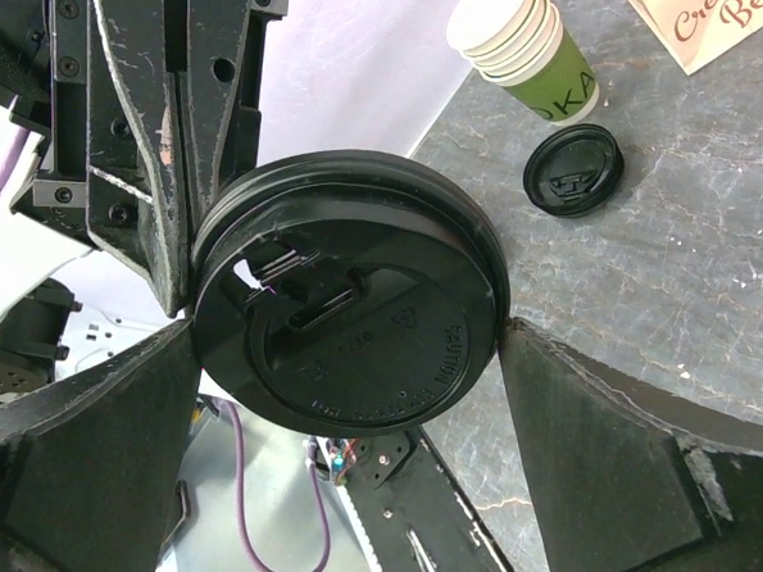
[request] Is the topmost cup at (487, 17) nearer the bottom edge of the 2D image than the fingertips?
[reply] No.
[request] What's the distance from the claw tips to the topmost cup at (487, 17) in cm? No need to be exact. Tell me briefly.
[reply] The separation between the fingertips and the topmost cup at (487, 17) measures 44cm.
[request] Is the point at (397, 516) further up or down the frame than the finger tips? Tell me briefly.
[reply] In the frame, the point at (397, 516) appears further down.
